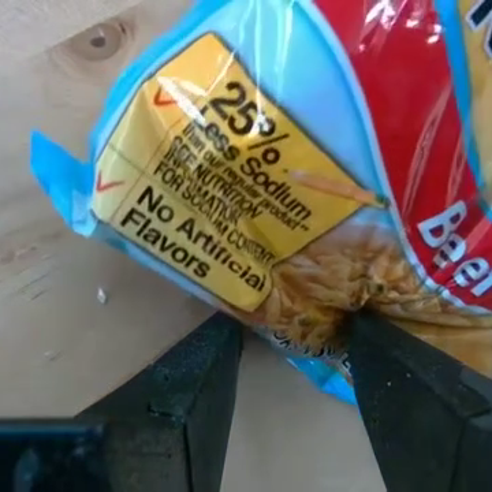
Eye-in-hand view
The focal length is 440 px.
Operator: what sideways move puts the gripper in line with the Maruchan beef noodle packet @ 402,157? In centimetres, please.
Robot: Right by 1.6 cm
